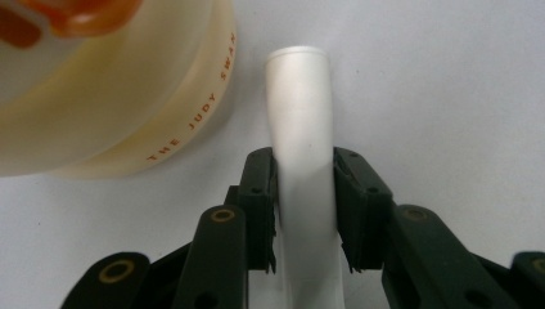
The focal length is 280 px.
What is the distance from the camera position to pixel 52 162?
0.066 metres

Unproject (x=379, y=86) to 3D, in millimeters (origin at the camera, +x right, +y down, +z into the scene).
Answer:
(45, -28, 115)

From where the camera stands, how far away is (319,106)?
81 millimetres

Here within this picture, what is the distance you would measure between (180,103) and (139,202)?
54mm

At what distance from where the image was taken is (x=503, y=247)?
0.346ft

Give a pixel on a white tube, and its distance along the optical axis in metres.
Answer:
[300,129], 0.079 metres

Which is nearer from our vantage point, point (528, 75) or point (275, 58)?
point (275, 58)

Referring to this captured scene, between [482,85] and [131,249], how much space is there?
0.158 m

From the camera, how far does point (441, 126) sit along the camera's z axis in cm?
11.2

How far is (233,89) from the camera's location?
4.64 inches

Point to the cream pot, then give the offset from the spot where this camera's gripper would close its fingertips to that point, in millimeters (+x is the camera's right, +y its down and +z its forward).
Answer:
(121, 97), offset (-43, -19, -52)

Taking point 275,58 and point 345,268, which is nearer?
point 275,58

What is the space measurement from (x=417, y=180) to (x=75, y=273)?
0.143 m

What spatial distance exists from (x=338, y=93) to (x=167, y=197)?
8.3cm

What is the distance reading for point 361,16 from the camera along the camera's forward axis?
119mm

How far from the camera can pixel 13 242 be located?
11.5cm

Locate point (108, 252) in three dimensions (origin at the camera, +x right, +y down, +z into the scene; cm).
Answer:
(-6.6, 4.0, 11.3)

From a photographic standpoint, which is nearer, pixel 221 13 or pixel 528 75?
pixel 221 13

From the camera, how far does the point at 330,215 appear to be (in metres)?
0.077
